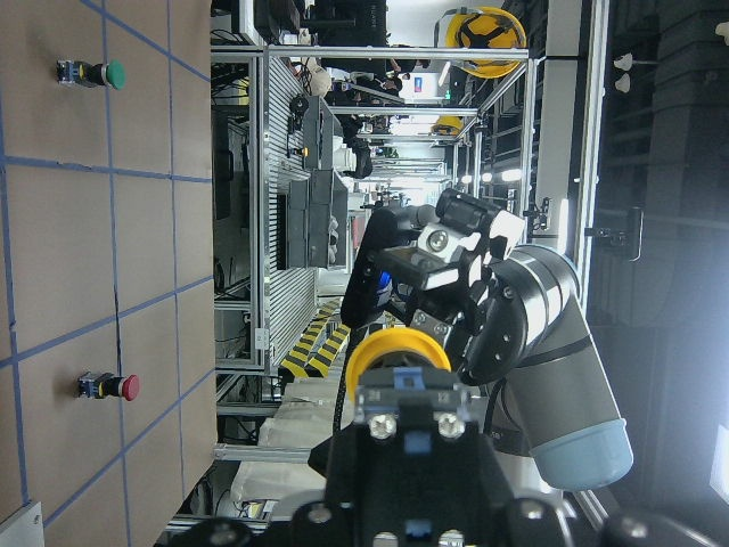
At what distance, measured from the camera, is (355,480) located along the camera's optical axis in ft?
0.407

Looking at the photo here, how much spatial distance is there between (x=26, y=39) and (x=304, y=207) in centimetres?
158.2

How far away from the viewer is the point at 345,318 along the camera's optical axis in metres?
0.357

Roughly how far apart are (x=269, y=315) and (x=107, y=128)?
4.101 ft

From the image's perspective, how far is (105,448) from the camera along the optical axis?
2.812 feet

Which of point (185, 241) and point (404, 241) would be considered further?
point (185, 241)

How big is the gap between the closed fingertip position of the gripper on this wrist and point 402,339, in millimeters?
49

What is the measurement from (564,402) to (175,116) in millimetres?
978

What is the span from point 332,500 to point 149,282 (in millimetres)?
968

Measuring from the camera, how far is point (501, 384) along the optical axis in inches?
17.87

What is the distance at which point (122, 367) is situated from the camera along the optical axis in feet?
2.963

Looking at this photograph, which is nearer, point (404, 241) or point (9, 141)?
point (404, 241)

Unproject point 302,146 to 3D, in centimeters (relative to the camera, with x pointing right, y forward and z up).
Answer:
(-31.1, 251.8, 61.6)

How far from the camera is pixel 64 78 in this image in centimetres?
70.9

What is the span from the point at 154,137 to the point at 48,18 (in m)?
0.321

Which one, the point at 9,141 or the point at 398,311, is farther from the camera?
the point at 9,141

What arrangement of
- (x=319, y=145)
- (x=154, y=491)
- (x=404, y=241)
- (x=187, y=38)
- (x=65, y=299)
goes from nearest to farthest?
(x=404, y=241)
(x=65, y=299)
(x=154, y=491)
(x=187, y=38)
(x=319, y=145)

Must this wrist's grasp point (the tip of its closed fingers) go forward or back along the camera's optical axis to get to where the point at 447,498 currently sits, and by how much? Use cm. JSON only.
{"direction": "back", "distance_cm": 4.2}

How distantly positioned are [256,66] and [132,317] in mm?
1201

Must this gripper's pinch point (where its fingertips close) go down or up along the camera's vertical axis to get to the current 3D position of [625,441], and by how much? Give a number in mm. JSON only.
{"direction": "down", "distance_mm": 70}

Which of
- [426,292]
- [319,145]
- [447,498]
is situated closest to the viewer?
[447,498]

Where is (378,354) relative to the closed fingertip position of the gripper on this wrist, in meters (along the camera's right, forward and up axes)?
(-0.008, 0.033, 0.028)

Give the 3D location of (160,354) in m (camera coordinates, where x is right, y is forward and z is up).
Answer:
(-0.413, 1.052, -0.158)

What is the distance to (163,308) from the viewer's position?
1.056 meters

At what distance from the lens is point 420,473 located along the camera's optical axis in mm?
125

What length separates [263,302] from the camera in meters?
1.955

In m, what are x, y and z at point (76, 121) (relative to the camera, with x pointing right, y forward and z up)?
(-0.414, 0.751, 0.220)
